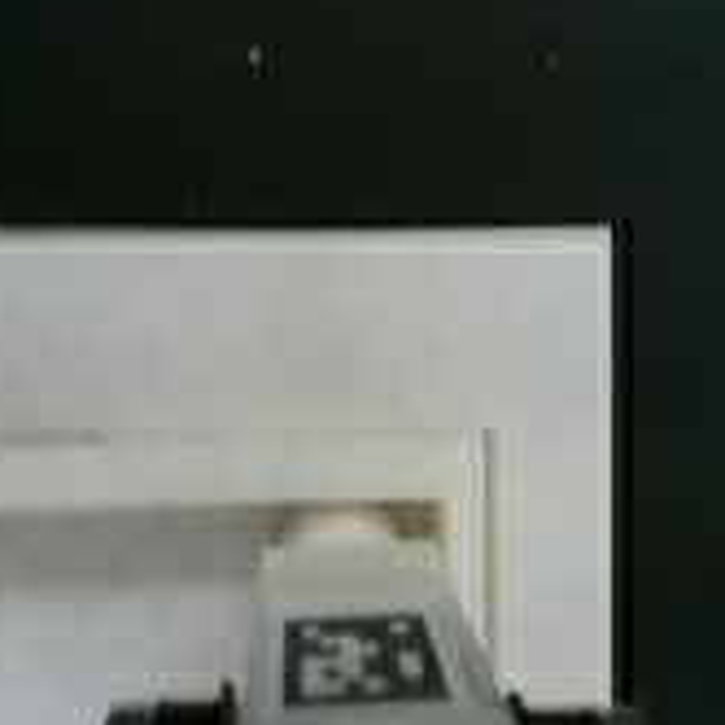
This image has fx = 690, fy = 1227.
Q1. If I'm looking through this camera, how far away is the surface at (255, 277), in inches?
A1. I'd estimate 4.7 in.

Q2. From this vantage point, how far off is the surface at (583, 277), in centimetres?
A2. Depth: 12.2 cm.

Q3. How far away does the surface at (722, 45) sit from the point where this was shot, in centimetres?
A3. About 15.0 cm from the camera.

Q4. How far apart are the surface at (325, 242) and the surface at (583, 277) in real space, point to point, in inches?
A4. ~1.8 in

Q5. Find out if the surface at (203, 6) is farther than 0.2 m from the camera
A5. no

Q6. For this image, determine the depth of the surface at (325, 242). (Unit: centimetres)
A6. Roughly 12.0 cm.

